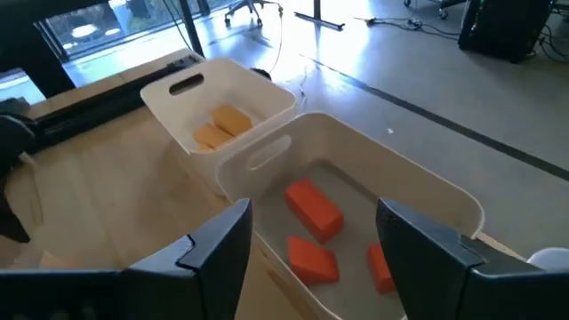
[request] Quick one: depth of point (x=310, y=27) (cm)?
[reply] 311.7 cm
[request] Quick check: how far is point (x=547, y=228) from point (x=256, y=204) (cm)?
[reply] 142.6 cm
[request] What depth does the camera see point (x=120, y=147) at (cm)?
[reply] 44.5 cm
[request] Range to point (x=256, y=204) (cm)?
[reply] 33.7 cm
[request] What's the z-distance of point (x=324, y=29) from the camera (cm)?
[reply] 302.8 cm
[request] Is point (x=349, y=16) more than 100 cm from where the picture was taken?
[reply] Yes
